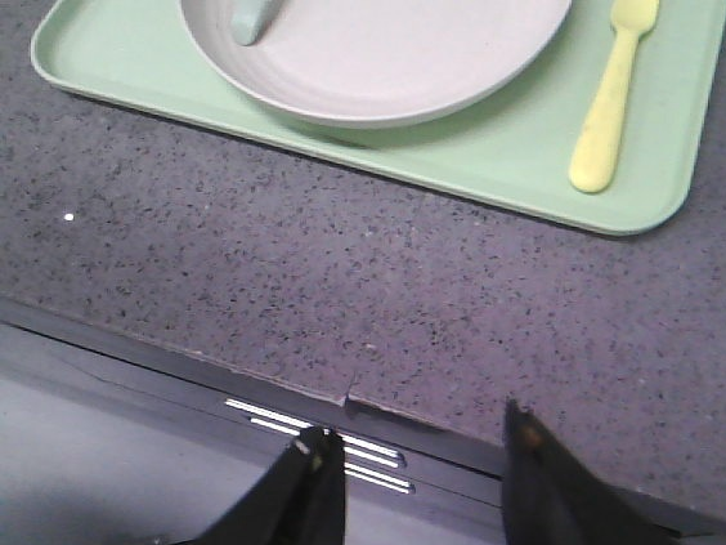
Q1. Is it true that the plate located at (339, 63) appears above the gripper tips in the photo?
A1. Yes.

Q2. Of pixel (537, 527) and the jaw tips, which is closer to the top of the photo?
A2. The jaw tips are nearer the top of the photo than pixel (537, 527).

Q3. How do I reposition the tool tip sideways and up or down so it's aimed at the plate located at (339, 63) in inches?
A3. Just 1.7 inches left and 2.6 inches up.

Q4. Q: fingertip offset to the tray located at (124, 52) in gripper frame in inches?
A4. The fingertips need to go 6.8 inches left, 2.8 inches up and 11.9 inches forward.

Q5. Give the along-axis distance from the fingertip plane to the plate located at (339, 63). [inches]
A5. 11.3 inches along the approach axis.

